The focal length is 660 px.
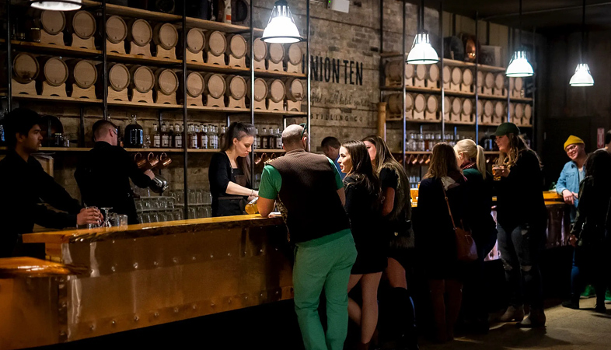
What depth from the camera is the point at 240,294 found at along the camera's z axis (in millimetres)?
3907

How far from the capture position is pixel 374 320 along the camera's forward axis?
14.2ft

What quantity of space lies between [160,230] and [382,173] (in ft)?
5.40

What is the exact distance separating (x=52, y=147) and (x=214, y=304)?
248cm

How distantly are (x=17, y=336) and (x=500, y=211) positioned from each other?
385cm

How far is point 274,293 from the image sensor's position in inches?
162

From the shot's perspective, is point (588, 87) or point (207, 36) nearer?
point (207, 36)

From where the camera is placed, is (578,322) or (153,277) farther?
(578,322)

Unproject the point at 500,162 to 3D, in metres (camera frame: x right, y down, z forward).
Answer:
(1.65, -0.10, 5.54)

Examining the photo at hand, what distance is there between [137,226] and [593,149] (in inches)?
376

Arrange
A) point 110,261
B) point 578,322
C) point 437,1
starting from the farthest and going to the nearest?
1. point 437,1
2. point 578,322
3. point 110,261

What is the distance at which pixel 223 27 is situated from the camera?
668 centimetres

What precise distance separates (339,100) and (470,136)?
120 inches

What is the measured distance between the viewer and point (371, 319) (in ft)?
14.1

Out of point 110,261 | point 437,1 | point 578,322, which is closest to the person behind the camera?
point 110,261

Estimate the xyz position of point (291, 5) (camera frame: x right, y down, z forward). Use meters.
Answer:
(-0.17, -2.00, 7.74)

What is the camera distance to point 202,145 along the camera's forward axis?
6501 mm

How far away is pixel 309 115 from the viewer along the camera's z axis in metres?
7.45

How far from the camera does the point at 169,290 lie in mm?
3538

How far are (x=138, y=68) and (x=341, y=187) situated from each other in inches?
115

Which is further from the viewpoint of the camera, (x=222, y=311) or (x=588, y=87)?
(x=588, y=87)

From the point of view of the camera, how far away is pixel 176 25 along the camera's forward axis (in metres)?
6.37

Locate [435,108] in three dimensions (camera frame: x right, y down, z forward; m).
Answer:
(1.84, -0.94, 9.26)
